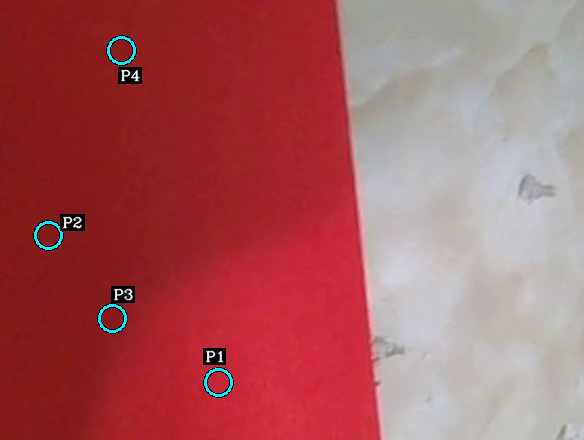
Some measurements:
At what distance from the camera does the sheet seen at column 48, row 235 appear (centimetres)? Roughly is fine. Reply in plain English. Relative to the camera, the sheet seen at column 48, row 235 sits at a depth of 11 cm.
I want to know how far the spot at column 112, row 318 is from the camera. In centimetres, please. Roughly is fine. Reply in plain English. The distance from the camera to the spot at column 112, row 318 is 11 cm.
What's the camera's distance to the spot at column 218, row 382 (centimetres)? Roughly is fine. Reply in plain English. The depth of the spot at column 218, row 382 is 13 cm.
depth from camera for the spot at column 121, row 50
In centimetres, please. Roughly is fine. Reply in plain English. From the lens, the spot at column 121, row 50 is about 11 cm away.
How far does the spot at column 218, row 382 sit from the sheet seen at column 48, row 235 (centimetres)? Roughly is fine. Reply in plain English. From the sheet seen at column 48, row 235 to the spot at column 218, row 382 it is 4 cm.
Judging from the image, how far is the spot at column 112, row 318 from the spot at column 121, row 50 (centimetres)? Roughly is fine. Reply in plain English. The spot at column 121, row 50 lies at a distance from the spot at column 112, row 318 of about 4 cm.
